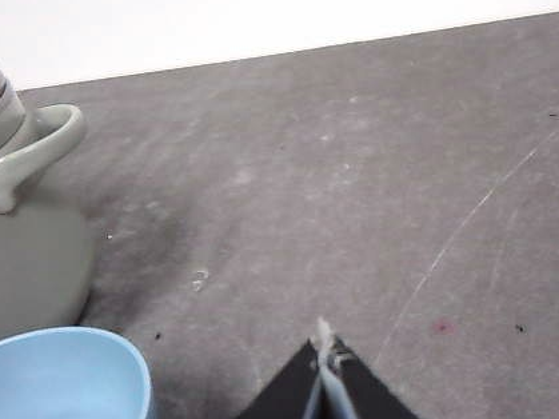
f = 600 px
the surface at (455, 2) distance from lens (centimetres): 70.9
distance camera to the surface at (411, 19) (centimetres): 73.2
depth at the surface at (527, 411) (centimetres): 24.7
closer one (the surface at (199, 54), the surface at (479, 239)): surface at (479, 239)
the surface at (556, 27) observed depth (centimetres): 65.1
